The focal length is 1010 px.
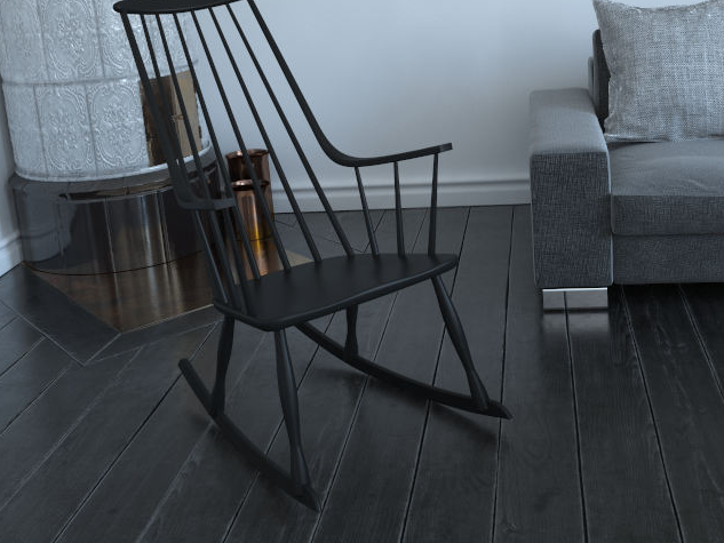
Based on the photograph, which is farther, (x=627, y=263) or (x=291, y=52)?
(x=291, y=52)

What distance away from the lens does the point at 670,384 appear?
2.46 metres

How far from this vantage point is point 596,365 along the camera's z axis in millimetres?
2595

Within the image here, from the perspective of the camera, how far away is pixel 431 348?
2793 millimetres

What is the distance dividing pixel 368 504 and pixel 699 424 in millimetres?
765

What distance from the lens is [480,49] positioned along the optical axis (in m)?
3.84

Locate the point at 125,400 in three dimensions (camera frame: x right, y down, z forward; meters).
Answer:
(-0.60, 0.32, 2.67)

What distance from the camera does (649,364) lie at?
257 centimetres

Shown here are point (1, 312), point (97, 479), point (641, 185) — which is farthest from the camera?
point (1, 312)

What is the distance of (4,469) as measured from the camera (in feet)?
7.87

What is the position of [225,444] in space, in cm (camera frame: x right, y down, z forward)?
(-31, 39, 240)

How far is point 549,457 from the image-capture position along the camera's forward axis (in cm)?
221

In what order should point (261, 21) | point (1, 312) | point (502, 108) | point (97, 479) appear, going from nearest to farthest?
point (97, 479) → point (261, 21) → point (1, 312) → point (502, 108)

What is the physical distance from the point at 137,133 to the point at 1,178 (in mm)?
590

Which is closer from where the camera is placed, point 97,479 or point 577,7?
point 97,479

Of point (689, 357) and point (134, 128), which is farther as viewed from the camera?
point (134, 128)

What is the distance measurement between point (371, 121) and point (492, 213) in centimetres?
61

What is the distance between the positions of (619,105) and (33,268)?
7.10 ft

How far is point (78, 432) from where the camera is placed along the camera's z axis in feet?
8.30

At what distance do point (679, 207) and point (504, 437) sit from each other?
2.92 feet

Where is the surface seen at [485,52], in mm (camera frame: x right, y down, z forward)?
(480, -852, 3836)

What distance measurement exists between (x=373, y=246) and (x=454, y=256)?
27 cm

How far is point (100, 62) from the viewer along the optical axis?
342cm
